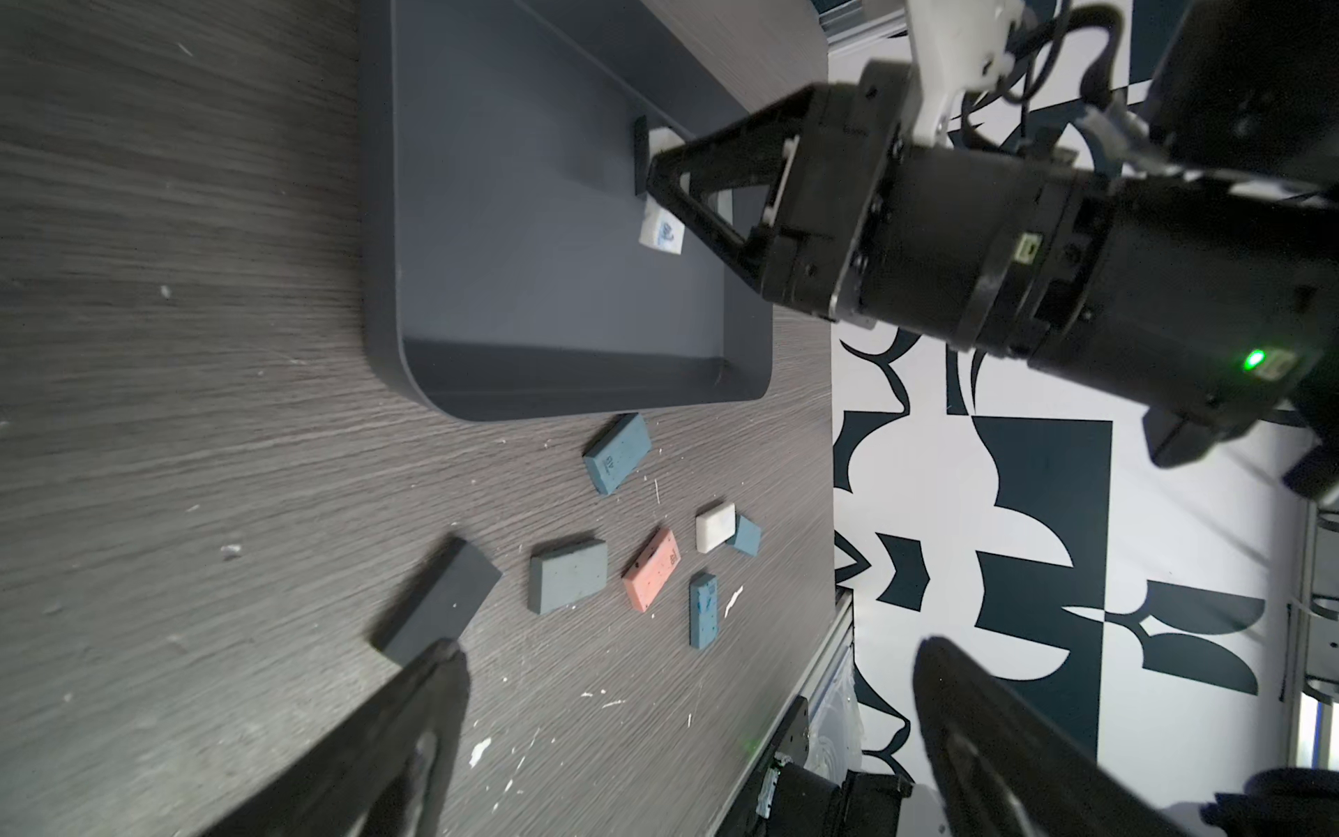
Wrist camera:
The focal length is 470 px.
The blue eraser seen at column 621, row 448 is the target; the vertical direction the dark grey eraser seen at column 457, row 579 needs to travel in the image is up.
The horizontal direction the dark grey eraser seen at column 457, row 579 must move in the image to reach the white eraser seen at column 713, row 521 is right.
The move from the white eraser seen at column 713, row 521 to the blue eraser seen at column 621, row 448 in camera left/right, up/down and forward/back is 6 centimetres left, 6 centimetres up and 9 centimetres back.
Along the camera's depth axis, the dark grey eraser seen at column 457, row 579 relative to the white eraser seen at column 713, row 521 is closer.
